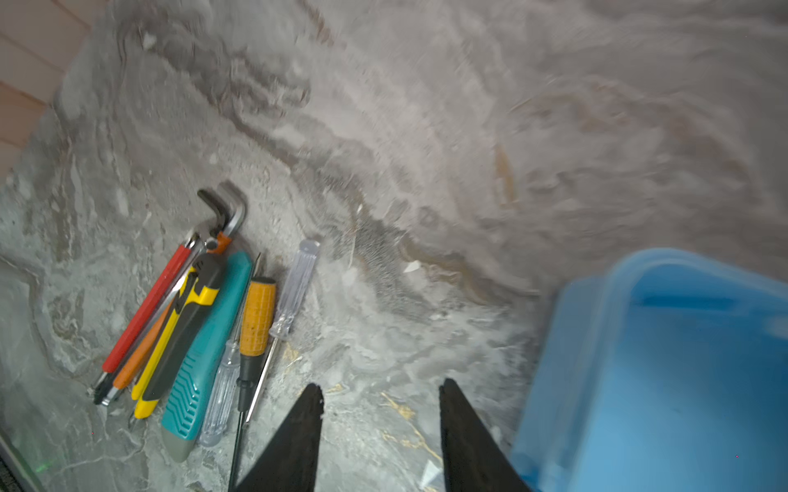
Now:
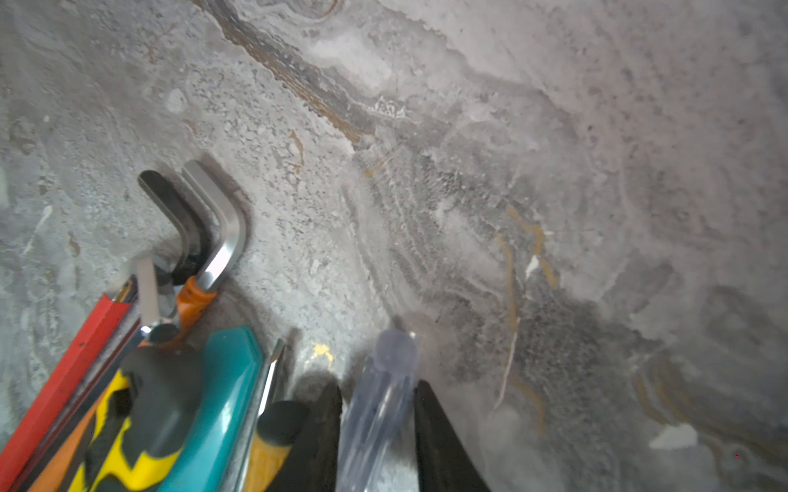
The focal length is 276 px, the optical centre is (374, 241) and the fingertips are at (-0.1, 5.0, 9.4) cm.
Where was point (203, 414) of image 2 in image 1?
[228, 282]
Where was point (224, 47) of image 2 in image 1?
[235, 134]
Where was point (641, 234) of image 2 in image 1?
[396, 191]
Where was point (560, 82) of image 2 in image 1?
[366, 137]
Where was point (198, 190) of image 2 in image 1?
[224, 195]
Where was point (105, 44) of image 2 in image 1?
[180, 136]
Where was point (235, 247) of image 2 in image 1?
[240, 216]
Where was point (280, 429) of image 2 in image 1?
[263, 279]
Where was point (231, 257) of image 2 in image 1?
[238, 221]
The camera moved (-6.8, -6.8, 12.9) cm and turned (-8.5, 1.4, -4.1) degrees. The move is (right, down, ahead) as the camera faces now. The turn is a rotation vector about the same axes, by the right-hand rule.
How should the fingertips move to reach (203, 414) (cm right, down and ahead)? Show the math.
Same point in image 1: (228, 282)
Lens distortion: small
Corrected for the turn = (228, 282) rotated by (8.5, -1.4, 4.1) degrees = (219, 230)
Shift in y = 230 - 414 = -184 px
Pixels from centre = 230 - 241 = -11 px
Depth = (focal length * move down - pixels from centre * move ahead) / shift = (276 * (-6.8) - (-11) * 12.9) / (-184) = (-1876.8 - (-141.9)) / (-184) = -1734.9 / (-184) = 9.4 cm
Right of the camera: about -5.9 cm
Down from the camera: about 5.6 cm
Offset = (right, down, depth) - fingertips = (-5.9, 5.6, 9.4) - (-0.1, 5.0, 9.4) = (-5.8, 0.6, 0.0) cm
If I closed now, would that point be between the fingertips? no
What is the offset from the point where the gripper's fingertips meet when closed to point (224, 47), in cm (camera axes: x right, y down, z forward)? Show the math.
Same point in image 1: (235, 134)
Lens distortion: small, but non-square pixels can throw off triangulation
Depth: about 11.9 cm
Right of the camera: about -6.5 cm
Down from the camera: about -7.9 cm
Offset = (right, down, depth) - fingertips = (-6.5, -7.9, 11.9) - (-0.1, 5.0, 9.4) = (-6.4, -12.9, 2.5) cm
If I closed now, would that point be between the fingertips? no
